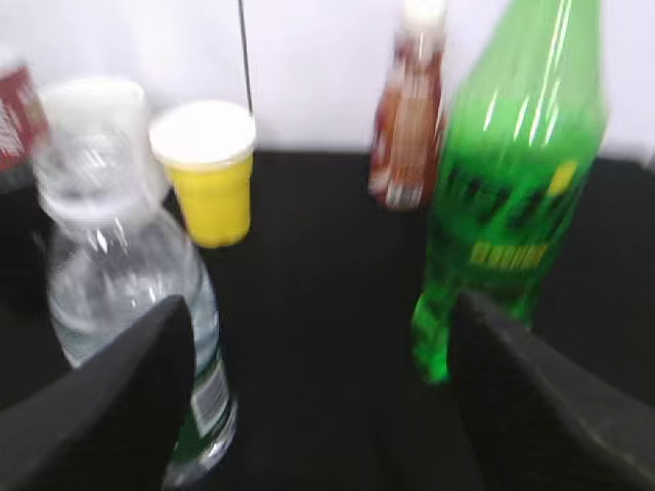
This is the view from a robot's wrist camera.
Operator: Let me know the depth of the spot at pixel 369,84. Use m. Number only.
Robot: 0.519
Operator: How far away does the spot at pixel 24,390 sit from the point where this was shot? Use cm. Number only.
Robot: 31.9
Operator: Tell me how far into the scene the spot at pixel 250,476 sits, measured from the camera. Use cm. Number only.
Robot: 27.7
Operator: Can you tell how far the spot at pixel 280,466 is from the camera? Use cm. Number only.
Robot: 28.2
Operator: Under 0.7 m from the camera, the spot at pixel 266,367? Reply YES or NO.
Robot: YES
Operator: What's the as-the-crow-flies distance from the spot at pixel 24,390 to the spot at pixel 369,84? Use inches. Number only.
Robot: 15.6
